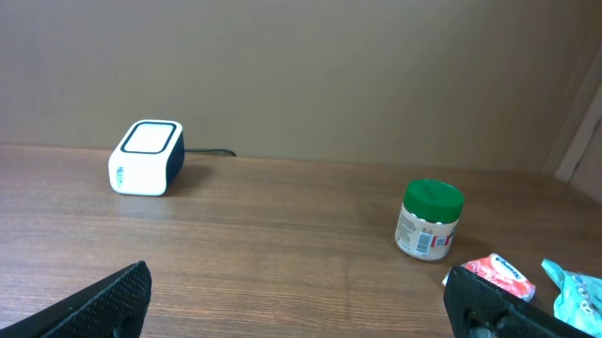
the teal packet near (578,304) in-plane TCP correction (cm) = right 27 and down 17
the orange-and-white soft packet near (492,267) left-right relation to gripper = right
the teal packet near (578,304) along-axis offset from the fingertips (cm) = 14
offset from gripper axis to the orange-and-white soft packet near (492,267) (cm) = right 21 and down 16
